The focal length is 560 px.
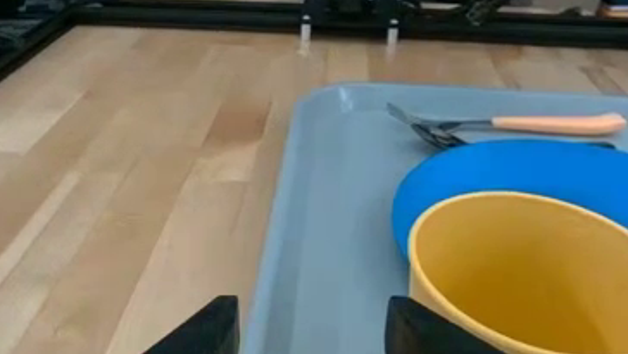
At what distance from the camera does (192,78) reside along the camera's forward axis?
590 millimetres

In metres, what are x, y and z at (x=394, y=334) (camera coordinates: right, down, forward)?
(0.014, 0.027, 0.097)

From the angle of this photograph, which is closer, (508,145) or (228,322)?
(228,322)

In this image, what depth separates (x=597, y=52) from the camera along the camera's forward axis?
0.733 metres

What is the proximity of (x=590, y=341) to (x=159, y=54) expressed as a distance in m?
0.564

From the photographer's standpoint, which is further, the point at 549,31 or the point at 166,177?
the point at 549,31

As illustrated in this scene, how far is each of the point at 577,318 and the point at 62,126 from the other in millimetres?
431

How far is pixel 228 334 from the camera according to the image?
0.089m

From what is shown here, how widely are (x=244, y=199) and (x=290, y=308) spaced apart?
0.381ft

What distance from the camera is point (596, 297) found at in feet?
0.664

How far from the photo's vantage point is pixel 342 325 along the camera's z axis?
293mm

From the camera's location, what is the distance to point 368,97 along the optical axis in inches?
20.75

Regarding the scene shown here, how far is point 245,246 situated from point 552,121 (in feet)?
1.032

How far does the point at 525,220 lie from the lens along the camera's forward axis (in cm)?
21.2

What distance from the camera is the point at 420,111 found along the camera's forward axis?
1.737ft

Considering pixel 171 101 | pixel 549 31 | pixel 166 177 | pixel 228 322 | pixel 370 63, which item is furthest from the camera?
pixel 549 31

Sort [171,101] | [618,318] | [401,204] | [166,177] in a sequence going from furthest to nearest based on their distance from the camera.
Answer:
[171,101] > [166,177] > [401,204] > [618,318]

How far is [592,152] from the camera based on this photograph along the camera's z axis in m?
0.427

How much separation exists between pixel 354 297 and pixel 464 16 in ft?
1.793

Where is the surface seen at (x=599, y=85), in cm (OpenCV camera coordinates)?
(30.3, -9.6, 63.8)

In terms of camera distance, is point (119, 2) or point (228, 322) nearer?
point (228, 322)

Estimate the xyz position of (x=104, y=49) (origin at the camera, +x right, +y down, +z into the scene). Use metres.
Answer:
(-0.252, -0.152, 0.660)

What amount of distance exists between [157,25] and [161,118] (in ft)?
0.955
